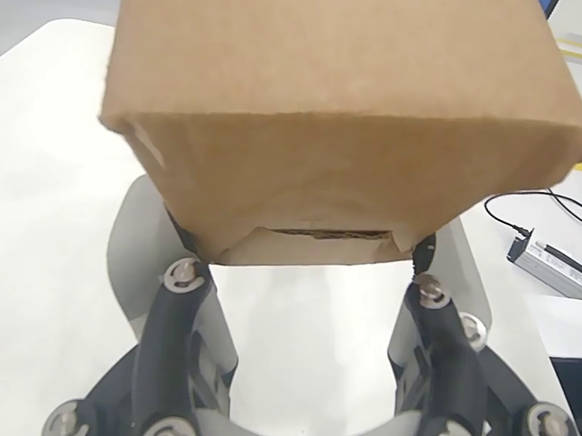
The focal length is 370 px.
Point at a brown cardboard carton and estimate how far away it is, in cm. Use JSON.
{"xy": [335, 64], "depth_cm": 5.8}
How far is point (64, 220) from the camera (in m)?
0.298
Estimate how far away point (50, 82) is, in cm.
41.7
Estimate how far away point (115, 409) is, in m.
0.076
